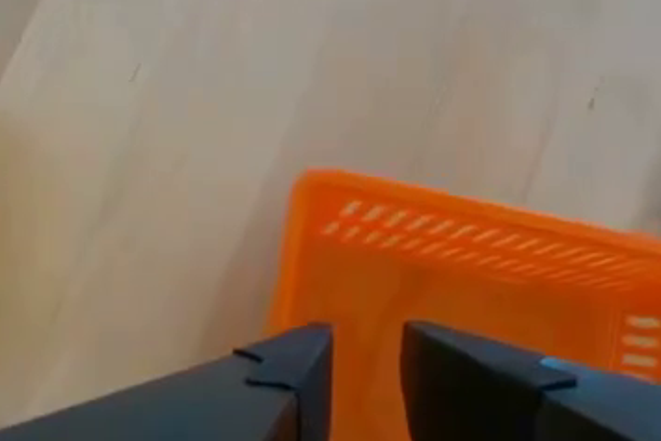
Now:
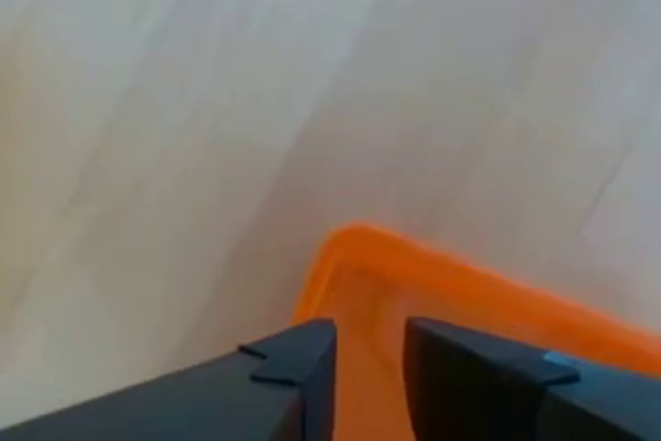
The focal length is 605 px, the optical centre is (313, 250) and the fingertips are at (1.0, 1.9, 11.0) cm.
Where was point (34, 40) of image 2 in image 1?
[48, 106]
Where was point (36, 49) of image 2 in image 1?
[50, 113]
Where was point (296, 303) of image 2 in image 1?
[277, 277]
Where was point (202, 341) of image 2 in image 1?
[204, 352]
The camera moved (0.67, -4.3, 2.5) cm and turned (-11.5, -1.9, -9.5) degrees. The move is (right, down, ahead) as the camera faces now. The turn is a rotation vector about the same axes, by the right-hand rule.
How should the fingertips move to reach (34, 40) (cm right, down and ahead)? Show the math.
In image 1: (48, 106)
Lens distortion: small
Corrected for the turn = (48, 106) rotated by (11.5, 1.9, 9.5) degrees = (91, -72)
Disparity in y = -72 - 40 = -112 px
Pixels from centre = -72 - 250 = -322 px
Depth = (focal length · move down - pixels from centre · move ahead) / disparity = (605 · (-4.3) - (-322) · 2.5) / (-112) = (-2601.5 - (-805)) / (-112) = -1796.5 / (-112) = 16.0 cm
Right of the camera = (x - centre x) · depth / focal length = (34 - 313) · 16.0 / 605 = -7.4 cm
Down from the camera = (y - centre y) · depth / focal length = (40 - 250) · 16.0 / 605 = -5.6 cm
From the fingertips = (right, down, depth) - fingertips = (-7.4, -5.6, 16.0) - (1.0, 1.9, 11.0) = (-8.4, -7.5, 5.0) cm
Would the fingertips close on that exact spot? no
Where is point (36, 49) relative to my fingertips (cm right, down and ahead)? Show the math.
In image 1: (50, 113)
Lens distortion: small
Corrected for the turn = (50, 113) rotated by (11.5, 1.9, 9.5) degrees = (93, -63)
Disparity in y = -63 - 49 = -112 px
Pixels from centre = -63 - 250 = -313 px
Depth = (focal length · move down - pixels from centre · move ahead) / disparity = (605 · (-4.3) - (-313) · 2.5) / (-112) = (-2601.5 - (-782.5)) / (-112) = -1819 / (-112) = 16.2 cm
Right of the camera = (x - centre x) · depth / focal length = (36 - 313) · 16.2 / 605 = -7.4 cm
Down from the camera = (y - centre y) · depth / focal length = (49 - 250) · 16.2 / 605 = -5.4 cm
From the fingertips = (right, down, depth) - fingertips = (-7.4, -5.4, 16.2) - (1.0, 1.9, 11.0) = (-8.4, -7.3, 5.2) cm
Would the fingertips close on that exact spot? no
